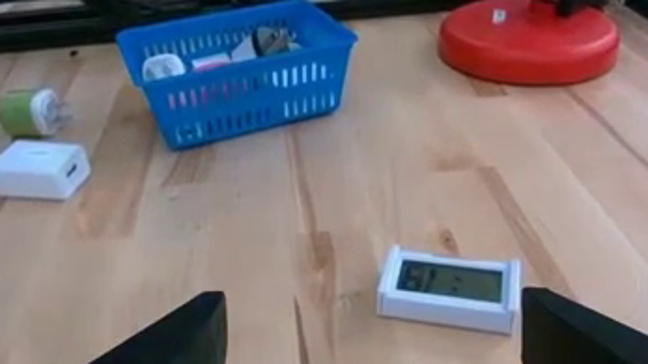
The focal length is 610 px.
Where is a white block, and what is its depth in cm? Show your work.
Location: (40, 168)
Edge pixels: (38, 142), (38, 198)
Apparent span = 198 - 142 = 56 px
Actual span ≈ 3.7 cm
Distance from the camera = focal length · actual span / apparent span = 610 · 3.7 / 56 = 40.3 cm
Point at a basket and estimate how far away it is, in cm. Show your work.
Location: (217, 103)
Edge pixels: (143, 91), (350, 52)
Apparent span = √((350 - 143)² + (91 - 52)²) = 211 px
Actual span ≈ 14.0 cm
Distance from the camera = focal length · actual span / apparent span = 610 · 14.0 / 211 = 40.5 cm
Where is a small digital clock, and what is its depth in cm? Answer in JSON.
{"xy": [441, 290], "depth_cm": 27.6}
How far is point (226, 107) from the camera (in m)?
0.406
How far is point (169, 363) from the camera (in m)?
0.077
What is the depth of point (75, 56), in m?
0.580
